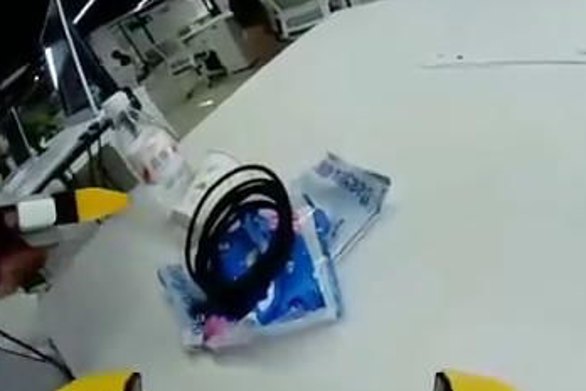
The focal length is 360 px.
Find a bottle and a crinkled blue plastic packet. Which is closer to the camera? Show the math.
Bottle: pixel (150, 150), depth ≈ 37.5 cm
Crinkled blue plastic packet: pixel (349, 194), depth ≈ 30.1 cm
Depths: 30.1 < 37.5
Closer: crinkled blue plastic packet
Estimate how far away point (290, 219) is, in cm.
25.4
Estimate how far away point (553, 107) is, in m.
0.271
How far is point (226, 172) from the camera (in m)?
0.352
